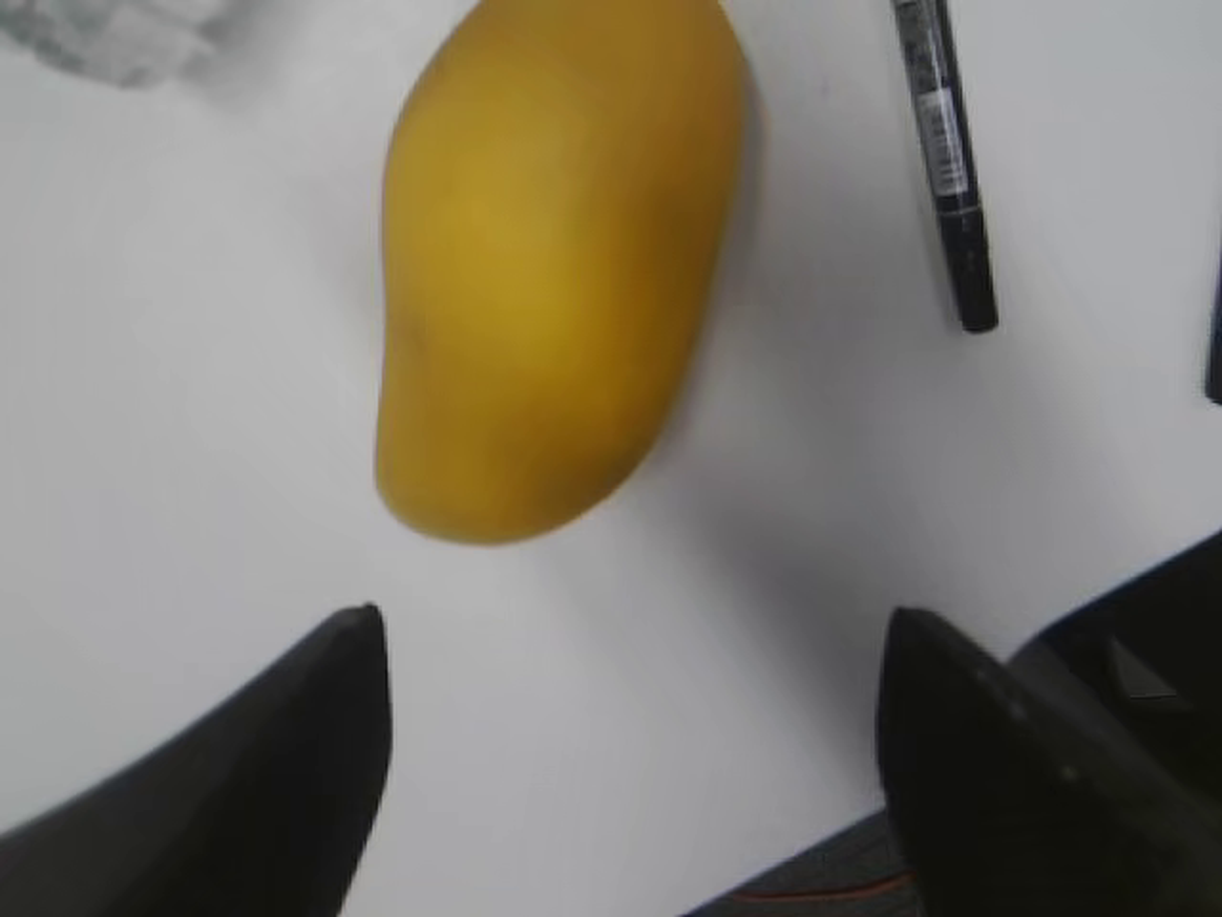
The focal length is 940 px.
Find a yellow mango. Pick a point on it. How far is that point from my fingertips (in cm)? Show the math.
Where the fingertips would meet: pixel (632, 703), depth ≈ 12.0 cm
Yellow mango: pixel (562, 167), depth ≈ 15.2 cm
Ahead = object depth − fingertip depth = 15.2 − 12.0 = 3.2 cm
Right of the fingertips ≈ -1.1 cm
Down from the fingertips ≈ -7.7 cm
Total distance = √(ahead² + right² + down²) = √(3.2² + (-1.1)² + (-7.7)²) = 8.4 cm
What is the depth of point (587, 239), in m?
0.157
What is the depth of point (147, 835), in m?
0.070
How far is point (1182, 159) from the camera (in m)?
0.202
